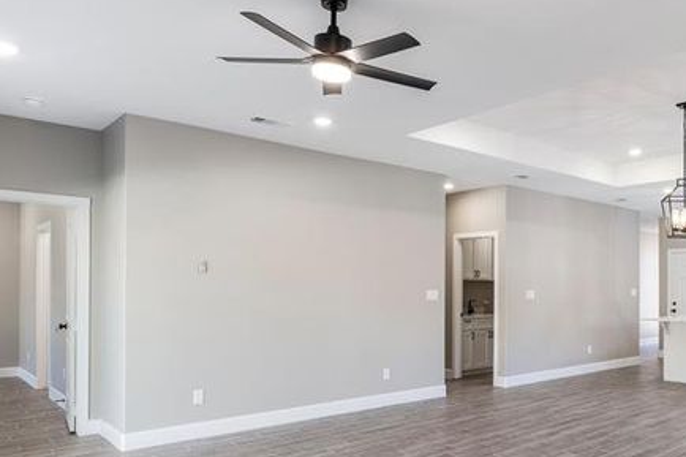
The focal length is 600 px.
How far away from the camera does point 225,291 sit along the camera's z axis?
5971mm

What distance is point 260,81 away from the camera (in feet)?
15.0

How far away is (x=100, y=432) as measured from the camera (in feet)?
19.8

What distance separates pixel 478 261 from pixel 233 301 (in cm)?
464

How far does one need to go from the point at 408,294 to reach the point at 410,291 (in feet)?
0.15

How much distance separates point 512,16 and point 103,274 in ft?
14.7

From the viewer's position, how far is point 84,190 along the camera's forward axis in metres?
6.33

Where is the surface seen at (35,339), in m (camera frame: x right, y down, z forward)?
(-3.96, 1.55, 9.14)

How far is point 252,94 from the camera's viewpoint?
16.0ft

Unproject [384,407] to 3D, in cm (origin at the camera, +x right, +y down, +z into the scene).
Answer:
(50, 203, 668)

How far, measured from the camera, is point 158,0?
3.50m

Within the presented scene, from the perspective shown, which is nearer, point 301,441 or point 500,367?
point 301,441

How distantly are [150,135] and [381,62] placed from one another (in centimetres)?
252

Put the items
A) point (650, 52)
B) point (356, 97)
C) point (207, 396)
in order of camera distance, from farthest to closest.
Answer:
point (207, 396) > point (356, 97) > point (650, 52)

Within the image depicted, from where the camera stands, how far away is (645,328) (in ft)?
43.1

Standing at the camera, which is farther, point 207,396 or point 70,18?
point 207,396

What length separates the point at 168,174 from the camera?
5.82 m

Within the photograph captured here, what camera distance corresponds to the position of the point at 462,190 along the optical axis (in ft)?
28.5

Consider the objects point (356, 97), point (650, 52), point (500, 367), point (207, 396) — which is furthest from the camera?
point (500, 367)

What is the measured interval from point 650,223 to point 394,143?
8012 mm

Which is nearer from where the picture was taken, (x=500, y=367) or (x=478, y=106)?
(x=478, y=106)

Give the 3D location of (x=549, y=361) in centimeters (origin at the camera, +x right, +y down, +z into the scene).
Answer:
(301, 194, 819)

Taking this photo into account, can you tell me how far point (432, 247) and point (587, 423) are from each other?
2891 millimetres
